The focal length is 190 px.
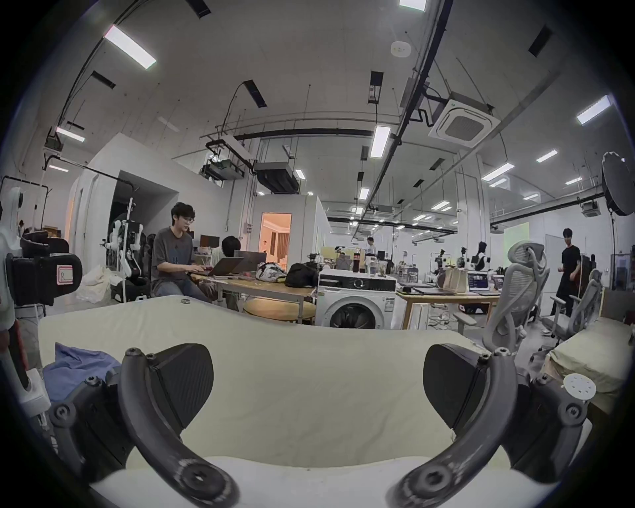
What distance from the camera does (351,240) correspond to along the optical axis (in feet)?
26.983

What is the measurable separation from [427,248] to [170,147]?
11054mm

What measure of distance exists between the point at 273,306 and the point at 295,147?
6.697 metres

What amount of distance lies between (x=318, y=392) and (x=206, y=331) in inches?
23.14

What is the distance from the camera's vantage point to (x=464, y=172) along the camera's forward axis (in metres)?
4.872

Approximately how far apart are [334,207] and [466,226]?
5.801 m

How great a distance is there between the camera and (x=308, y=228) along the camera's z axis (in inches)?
250.66

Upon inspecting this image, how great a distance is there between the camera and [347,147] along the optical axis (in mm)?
6338

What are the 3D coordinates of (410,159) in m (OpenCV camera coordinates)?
(3.736, -3.815, 6.348)

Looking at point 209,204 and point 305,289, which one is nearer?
point 305,289

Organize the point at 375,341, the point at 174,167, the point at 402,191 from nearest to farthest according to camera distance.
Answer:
the point at 375,341 < the point at 174,167 < the point at 402,191

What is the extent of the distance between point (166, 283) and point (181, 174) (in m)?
4.249

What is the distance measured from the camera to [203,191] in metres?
4.878

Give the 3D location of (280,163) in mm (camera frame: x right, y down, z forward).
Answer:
(-1059, -2593, 4939)

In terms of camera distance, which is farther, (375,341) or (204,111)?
(204,111)

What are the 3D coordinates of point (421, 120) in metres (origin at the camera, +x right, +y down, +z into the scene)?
(1.922, -2.487, 2.559)

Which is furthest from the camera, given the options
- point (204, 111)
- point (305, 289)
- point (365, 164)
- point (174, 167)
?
point (365, 164)

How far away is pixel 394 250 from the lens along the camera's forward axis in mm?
7650

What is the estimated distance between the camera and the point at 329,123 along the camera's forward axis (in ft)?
15.670

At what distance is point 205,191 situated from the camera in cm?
494.5

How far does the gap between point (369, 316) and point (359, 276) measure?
31.6 cm

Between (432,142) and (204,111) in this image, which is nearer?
(204,111)

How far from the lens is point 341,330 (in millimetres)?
998
